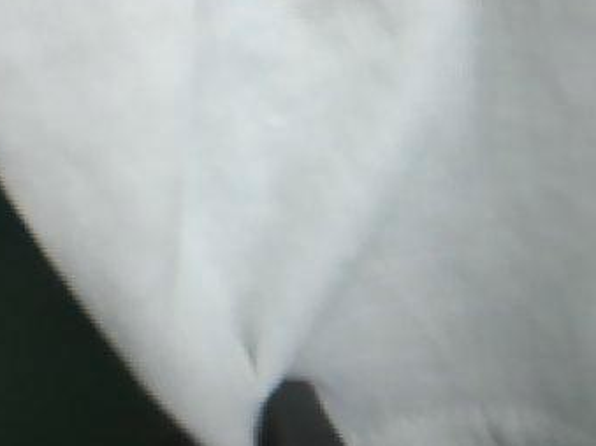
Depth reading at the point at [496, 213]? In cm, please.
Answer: 11.6 cm
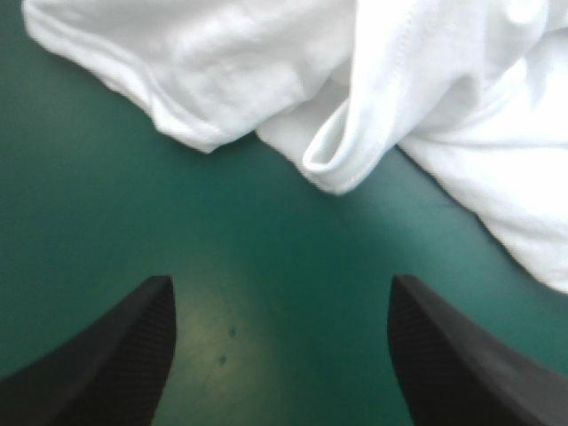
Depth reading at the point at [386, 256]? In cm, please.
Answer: 20.4 cm
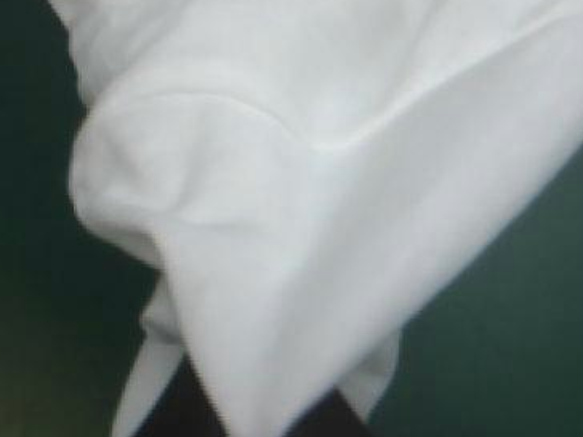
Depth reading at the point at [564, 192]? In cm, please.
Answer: 25.7 cm
